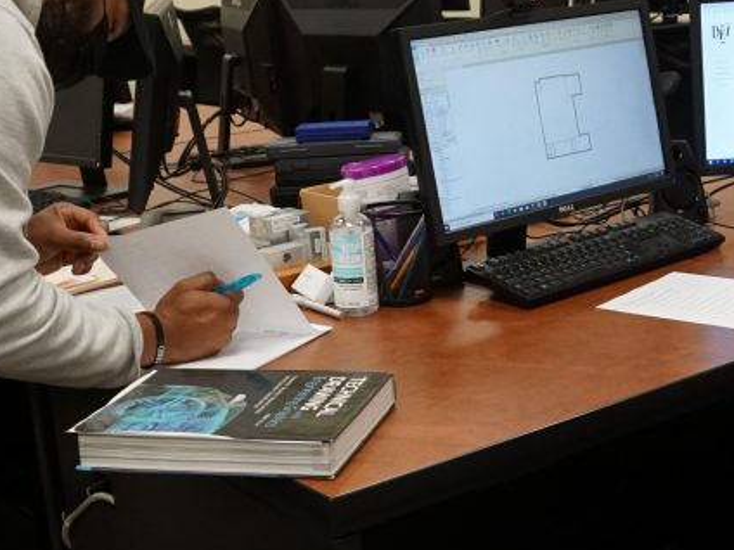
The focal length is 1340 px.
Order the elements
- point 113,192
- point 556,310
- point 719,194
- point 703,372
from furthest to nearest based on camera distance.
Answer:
point 113,192 > point 719,194 > point 556,310 > point 703,372

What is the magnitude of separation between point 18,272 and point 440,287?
690 mm

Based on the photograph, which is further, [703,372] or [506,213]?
[506,213]

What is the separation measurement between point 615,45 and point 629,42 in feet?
0.10

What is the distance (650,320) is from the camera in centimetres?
175

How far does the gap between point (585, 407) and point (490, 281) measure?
1.57ft

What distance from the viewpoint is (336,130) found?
108 inches

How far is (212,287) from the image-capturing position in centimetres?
175

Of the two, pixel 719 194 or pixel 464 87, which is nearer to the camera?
pixel 464 87

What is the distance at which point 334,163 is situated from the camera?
267 cm

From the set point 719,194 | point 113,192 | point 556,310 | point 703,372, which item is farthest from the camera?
point 113,192

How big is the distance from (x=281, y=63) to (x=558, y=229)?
836 mm

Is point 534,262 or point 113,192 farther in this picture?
point 113,192

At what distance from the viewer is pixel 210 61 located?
415cm

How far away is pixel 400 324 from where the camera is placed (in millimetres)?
1834

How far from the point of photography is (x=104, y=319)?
62.2 inches

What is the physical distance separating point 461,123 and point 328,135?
834 millimetres

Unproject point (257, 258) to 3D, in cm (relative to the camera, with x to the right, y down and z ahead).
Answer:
(-14, -2, 176)

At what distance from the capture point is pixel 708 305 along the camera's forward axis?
5.89 ft

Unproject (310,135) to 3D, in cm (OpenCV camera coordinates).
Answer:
(-11, -28, 275)

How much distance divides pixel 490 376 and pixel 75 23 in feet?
2.17

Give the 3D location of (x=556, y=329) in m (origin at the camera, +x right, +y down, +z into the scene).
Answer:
(0.25, 0.07, 1.75)

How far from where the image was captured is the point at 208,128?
3.95m
